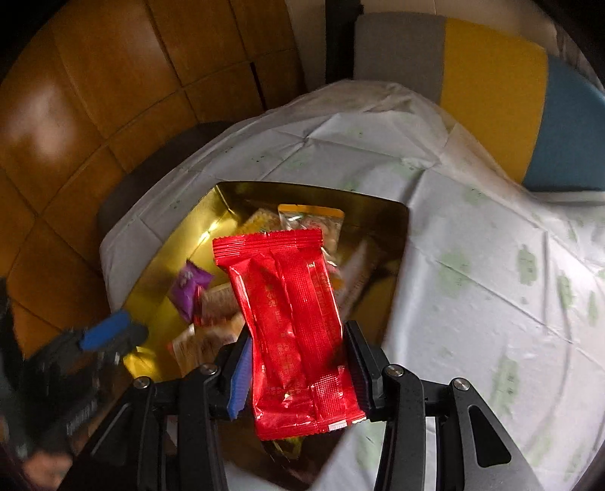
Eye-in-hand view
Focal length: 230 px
Which is nearer to the camera, would you say: the tray at 180,242 or the red packet at 290,303? Answer in a sentence. Answer: Between the tray at 180,242 and the red packet at 290,303, the lens is nearest to the red packet.
Which is nearer to the camera, would you say: the point at 385,291 or the point at 354,158? Answer in a sentence. Answer: Between the point at 385,291 and the point at 354,158, the lens is nearest to the point at 385,291.
Which is nearer to the camera, would you say: the point at 207,390 or the point at 132,144? Answer in a sentence. Answer: Between the point at 207,390 and the point at 132,144, the lens is nearest to the point at 207,390.
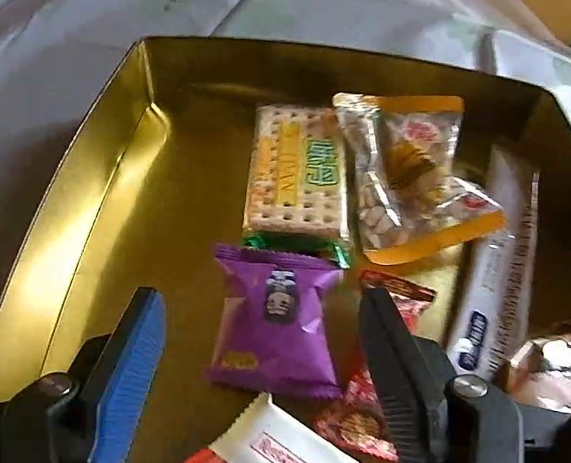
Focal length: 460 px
Which is nearer to the camera, would you say: the purple packet at 278,331 or the cracker pack at 298,170? Answer in a sentence. Answer: Between the purple packet at 278,331 and the cracker pack at 298,170, the lens is nearest to the purple packet.
Which is nearer to the camera, would you say: the orange nut bag at 413,177 or the point at 256,444? Answer in a sentence. Answer: Between the orange nut bag at 413,177 and the point at 256,444, the lens is nearest to the point at 256,444.
Which is nearer to the camera, would you say: the point at 501,415 or the point at 431,324? Answer in a sentence. Answer: Between the point at 501,415 and the point at 431,324, the lens is nearest to the point at 501,415.
